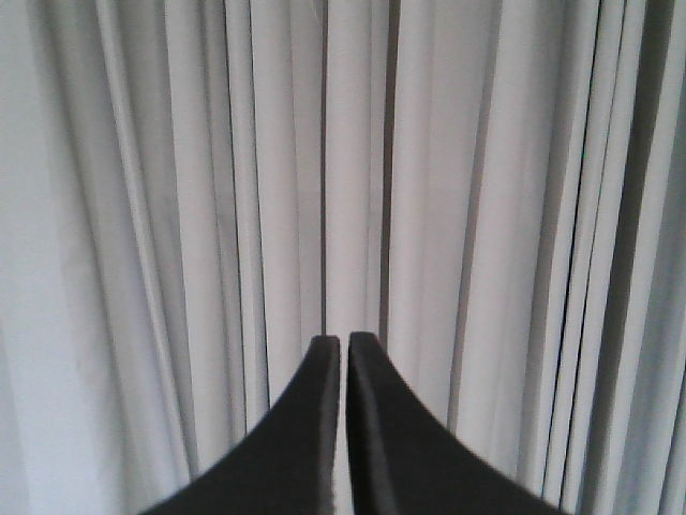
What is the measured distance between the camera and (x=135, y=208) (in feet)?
2.74

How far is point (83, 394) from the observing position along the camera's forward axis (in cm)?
82.3

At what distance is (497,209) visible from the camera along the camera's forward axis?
2.915ft

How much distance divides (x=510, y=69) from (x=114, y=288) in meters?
0.72

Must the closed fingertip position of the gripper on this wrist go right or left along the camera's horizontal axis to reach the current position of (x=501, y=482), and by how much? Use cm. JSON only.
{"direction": "right", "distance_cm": 1.8}

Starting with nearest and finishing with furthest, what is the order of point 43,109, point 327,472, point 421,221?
point 327,472 < point 43,109 < point 421,221

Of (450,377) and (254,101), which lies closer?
(254,101)

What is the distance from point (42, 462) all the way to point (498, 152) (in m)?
0.89

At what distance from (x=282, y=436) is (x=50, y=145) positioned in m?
0.80

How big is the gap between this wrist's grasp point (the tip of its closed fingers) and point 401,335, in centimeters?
83.4

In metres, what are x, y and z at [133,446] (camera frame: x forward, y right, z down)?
(0.921, -0.371, 0.358)

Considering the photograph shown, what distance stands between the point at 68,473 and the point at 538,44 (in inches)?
39.60

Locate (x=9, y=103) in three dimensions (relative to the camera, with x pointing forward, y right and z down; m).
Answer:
(0.736, -0.471, -0.190)

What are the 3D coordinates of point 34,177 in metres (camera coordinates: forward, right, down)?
(0.758, -0.447, -0.090)

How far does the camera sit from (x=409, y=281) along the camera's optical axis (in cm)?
90.8

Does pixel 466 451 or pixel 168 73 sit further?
pixel 168 73

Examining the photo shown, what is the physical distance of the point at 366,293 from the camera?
937 mm

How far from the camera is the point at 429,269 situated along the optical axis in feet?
3.07

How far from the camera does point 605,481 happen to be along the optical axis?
3.335ft

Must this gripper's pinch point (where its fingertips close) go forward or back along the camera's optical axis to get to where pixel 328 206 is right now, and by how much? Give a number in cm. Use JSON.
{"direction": "forward", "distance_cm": 74.8}

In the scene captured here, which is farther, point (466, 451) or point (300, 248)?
point (300, 248)

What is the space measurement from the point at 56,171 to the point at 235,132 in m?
0.26

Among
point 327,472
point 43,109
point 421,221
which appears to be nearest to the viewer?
point 327,472

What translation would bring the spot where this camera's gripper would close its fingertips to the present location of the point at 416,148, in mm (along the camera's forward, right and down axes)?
(726, 110, -177)

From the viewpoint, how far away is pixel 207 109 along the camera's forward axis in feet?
2.71

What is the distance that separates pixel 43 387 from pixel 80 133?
398 millimetres

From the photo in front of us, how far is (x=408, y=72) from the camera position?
810 millimetres
